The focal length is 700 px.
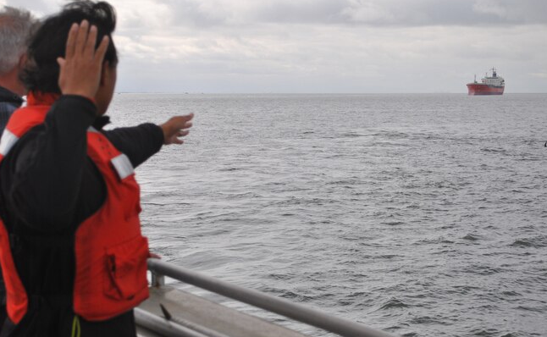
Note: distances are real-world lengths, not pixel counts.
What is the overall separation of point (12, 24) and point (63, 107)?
3.41 feet

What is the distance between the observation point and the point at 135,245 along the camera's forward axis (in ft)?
5.92

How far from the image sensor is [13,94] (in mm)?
2365

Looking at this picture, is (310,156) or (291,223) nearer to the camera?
(291,223)

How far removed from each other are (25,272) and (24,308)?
0.10 meters

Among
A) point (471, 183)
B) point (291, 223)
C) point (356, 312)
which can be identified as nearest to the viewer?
point (356, 312)

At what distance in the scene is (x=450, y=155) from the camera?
1770 inches

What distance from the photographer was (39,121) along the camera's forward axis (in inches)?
67.2

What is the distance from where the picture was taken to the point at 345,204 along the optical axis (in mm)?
25530

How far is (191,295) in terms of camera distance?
3.15 metres

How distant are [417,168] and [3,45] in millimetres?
35584

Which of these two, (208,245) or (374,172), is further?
(374,172)

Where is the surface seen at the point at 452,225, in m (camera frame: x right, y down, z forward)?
(5.69, 1.82, 22.48)

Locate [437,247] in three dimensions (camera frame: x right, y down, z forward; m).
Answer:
(4.49, 2.17, 19.39)

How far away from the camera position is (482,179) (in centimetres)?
3366

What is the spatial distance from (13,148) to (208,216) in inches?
832

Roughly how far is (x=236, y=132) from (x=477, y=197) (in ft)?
128

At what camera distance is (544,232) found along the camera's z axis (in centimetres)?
2184

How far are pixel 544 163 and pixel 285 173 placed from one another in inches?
632

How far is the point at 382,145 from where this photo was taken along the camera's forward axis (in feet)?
170

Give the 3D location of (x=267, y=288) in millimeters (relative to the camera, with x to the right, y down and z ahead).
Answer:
(-118, 2552, 15011)

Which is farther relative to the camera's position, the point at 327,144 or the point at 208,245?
the point at 327,144

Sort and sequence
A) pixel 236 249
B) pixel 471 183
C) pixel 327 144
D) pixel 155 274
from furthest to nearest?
pixel 327 144 > pixel 471 183 > pixel 236 249 > pixel 155 274
